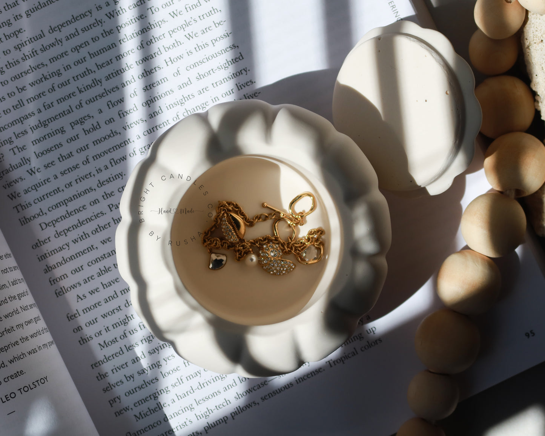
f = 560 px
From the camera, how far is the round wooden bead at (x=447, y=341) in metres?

0.182

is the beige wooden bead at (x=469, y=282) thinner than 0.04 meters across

yes

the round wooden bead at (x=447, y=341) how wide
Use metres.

0.021

